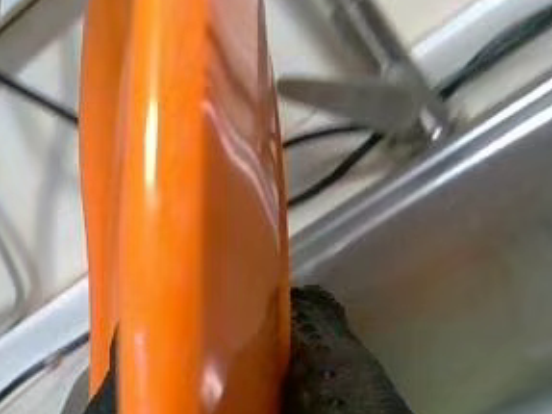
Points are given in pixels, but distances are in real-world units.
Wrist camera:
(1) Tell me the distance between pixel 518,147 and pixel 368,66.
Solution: 0.089 m.
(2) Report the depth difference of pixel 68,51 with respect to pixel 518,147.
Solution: 0.082 m.
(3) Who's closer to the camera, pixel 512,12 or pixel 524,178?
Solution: Pixel 524,178.
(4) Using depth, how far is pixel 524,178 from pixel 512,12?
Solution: 0.124 m.
